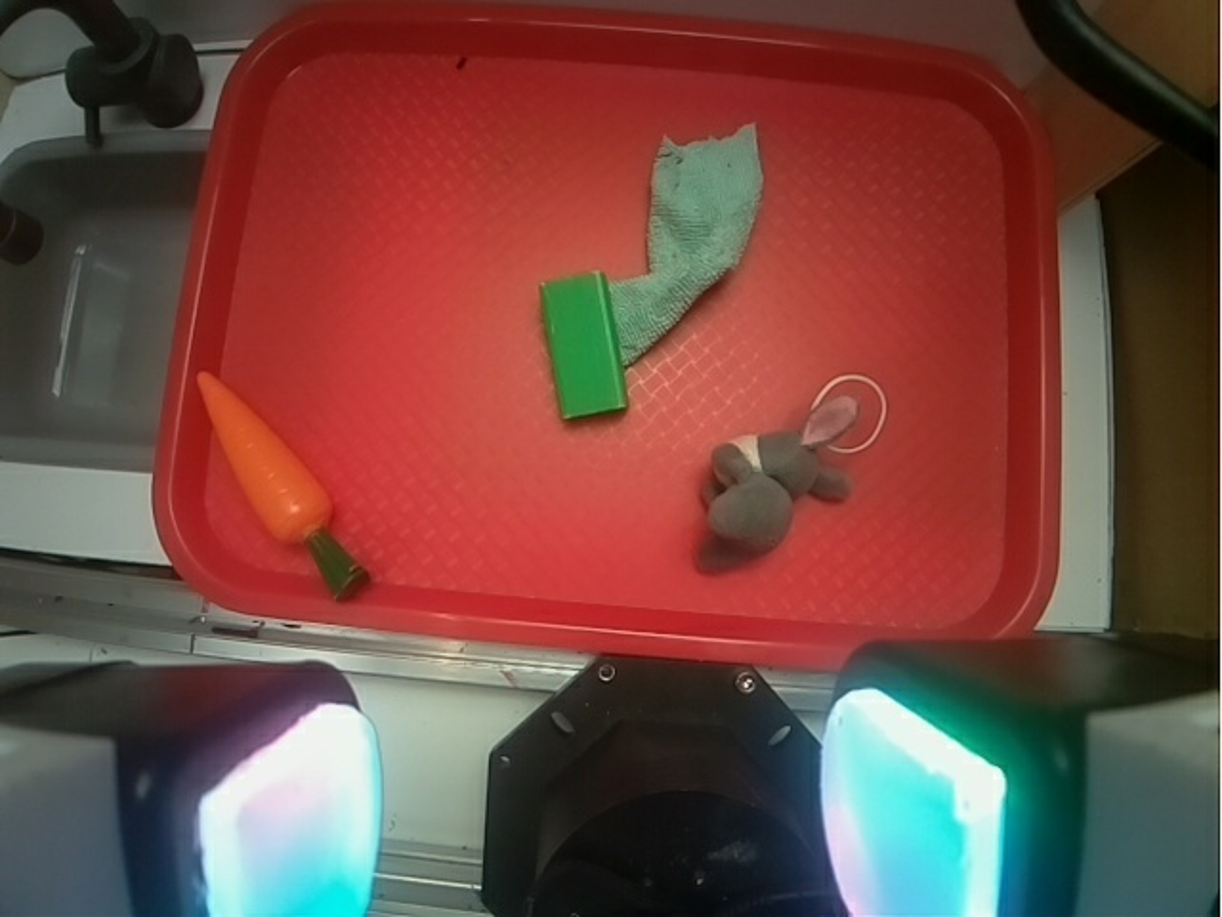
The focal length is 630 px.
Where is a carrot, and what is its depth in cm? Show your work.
Position in the image: (268, 459)
Endpoints: (249, 504), (303, 464)
Apparent size = √((303 - 249)² + (504 - 464)²) = 67 px
Actual size ≈ 3.0 cm
Depth = focal length × actual size / apparent size = 630 × 3.0 / 67 = 28.2 cm
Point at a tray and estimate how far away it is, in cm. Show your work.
Position in the image: (629, 604)
Endpoints: (183, 297), (1058, 369)
Apparent size = √((1058 - 183)² + (369 - 297)²) = 878 px
Actual size ≈ 41.6 cm
Depth = focal length × actual size / apparent size = 630 × 41.6 / 878 = 29.8 cm
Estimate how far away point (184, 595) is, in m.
0.289
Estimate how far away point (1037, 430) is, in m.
0.279
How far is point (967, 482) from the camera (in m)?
0.288
